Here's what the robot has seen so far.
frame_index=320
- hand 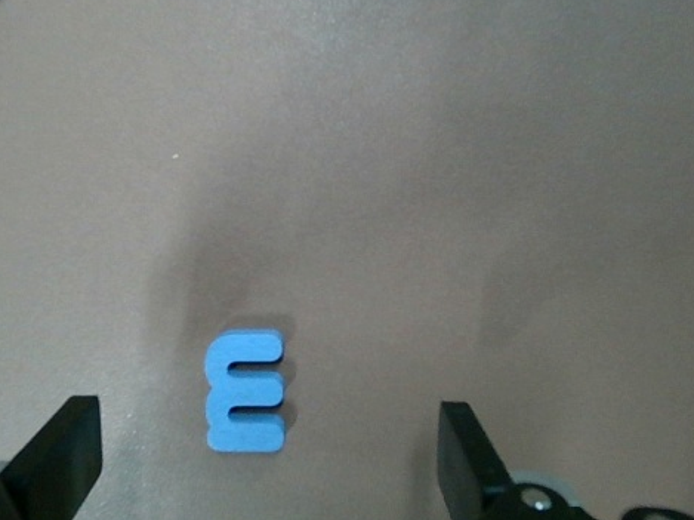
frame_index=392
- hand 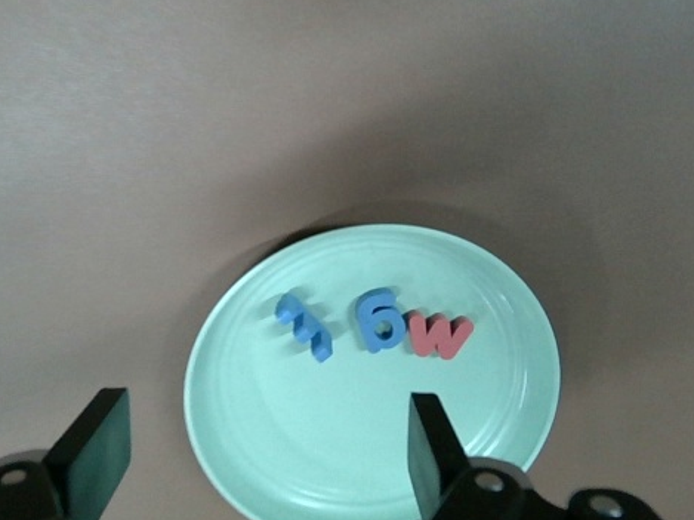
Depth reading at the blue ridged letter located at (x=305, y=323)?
29.6 cm
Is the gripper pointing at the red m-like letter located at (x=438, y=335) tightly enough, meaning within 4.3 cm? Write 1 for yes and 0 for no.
0
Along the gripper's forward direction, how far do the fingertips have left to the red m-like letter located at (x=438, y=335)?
14.5 cm
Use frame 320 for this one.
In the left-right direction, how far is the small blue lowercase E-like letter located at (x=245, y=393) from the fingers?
0.8 cm left
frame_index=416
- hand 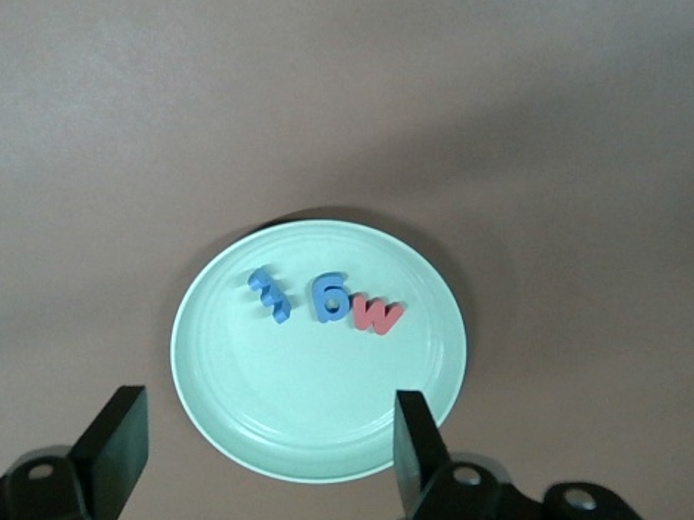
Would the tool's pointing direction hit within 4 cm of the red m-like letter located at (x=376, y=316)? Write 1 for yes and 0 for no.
0
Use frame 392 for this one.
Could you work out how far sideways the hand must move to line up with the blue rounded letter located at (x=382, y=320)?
5.1 cm right
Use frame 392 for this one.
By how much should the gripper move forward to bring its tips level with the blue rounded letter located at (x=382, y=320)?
14.2 cm
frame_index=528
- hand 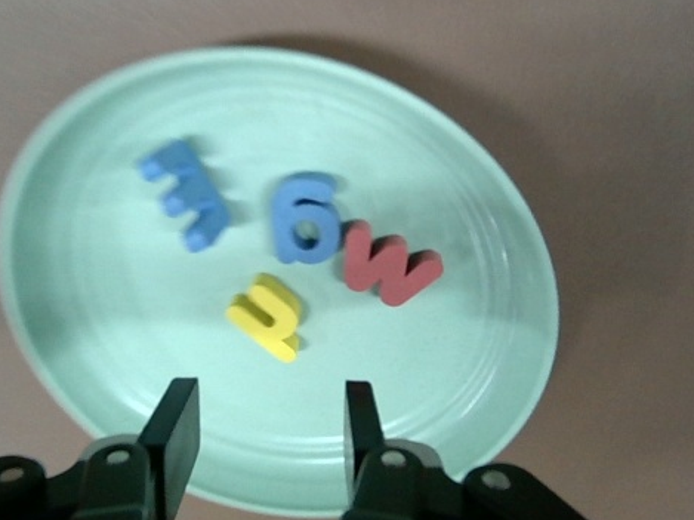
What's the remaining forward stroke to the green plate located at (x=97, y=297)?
7.4 cm
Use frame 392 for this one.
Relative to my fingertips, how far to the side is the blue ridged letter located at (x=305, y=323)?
1.0 cm right
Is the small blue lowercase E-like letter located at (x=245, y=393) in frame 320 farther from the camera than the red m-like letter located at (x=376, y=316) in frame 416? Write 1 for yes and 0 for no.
0
